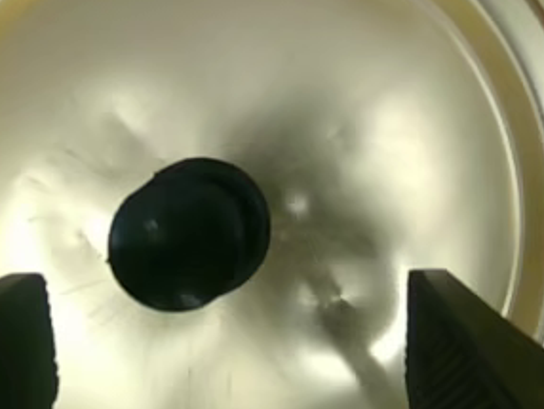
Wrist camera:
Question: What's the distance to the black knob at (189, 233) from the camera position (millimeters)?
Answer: 126 mm

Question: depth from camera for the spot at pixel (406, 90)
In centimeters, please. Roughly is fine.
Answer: 15 cm

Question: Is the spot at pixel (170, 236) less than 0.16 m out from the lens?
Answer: yes

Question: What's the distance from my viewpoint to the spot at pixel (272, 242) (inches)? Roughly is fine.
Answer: 6 in

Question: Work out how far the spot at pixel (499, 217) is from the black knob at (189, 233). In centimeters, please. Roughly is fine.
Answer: 6 cm

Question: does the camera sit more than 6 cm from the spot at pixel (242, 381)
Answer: yes

